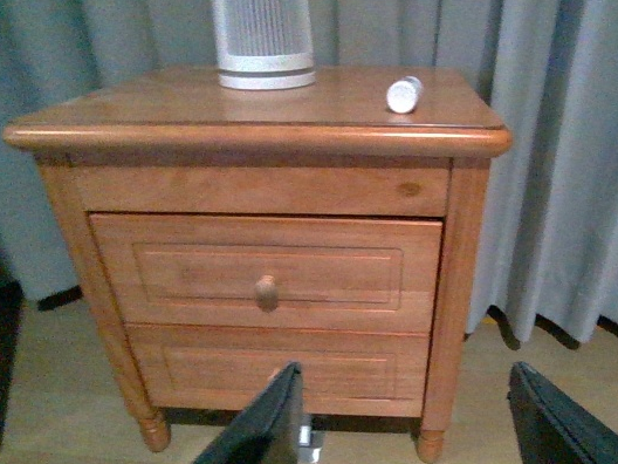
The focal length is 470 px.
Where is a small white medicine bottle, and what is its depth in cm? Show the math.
Pixel: (405, 94)
Edges: (404, 77), (404, 113)
Apparent size = 113 − 77 = 36 px
Physical size ≈ 3.4 cm
Depth = focal length × physical size ÷ apparent size = 470 × 3.4 ÷ 36 = 44.4 cm
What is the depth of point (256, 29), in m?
0.561
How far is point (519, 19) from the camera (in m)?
0.650
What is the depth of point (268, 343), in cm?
58.7
